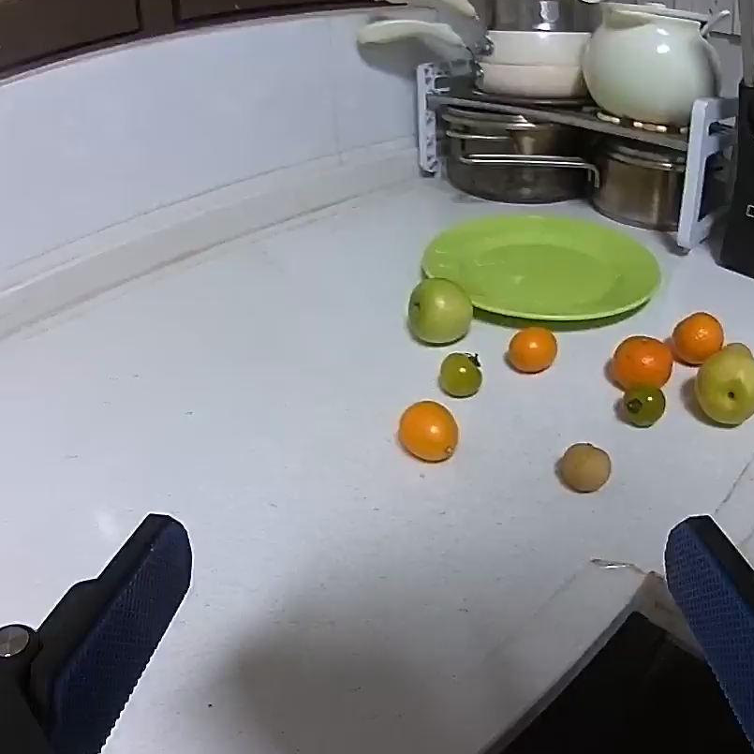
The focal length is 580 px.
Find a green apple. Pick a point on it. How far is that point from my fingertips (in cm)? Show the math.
Where the fingertips would meet: at (427, 506), depth ≈ 13.1 cm
Green apple: at (436, 305), depth ≈ 42.1 cm
Ahead = object depth − fingertip depth = 42.1 − 13.1 = 29.0 cm
Right of the fingertips ≈ 0.6 cm
Down from the fingertips ≈ -7.1 cm
Distance = √(ahead² + right² + down²) = √(29.0² + 0.6² + (-7.1)²) = 29.9 cm
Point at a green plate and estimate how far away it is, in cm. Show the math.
Pixel: (525, 267)
Edges: (421, 262), (660, 273)
Apparent size = √((660 − 421)² + (273 − 262)²) = 239 px
Real size ≈ 22.2 cm
Distance = focal length × real size / apparent size = 580 × 22.2 / 239 = 53.9 cm
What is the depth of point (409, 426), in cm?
33.3
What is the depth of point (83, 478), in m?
0.328
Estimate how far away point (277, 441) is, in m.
0.358
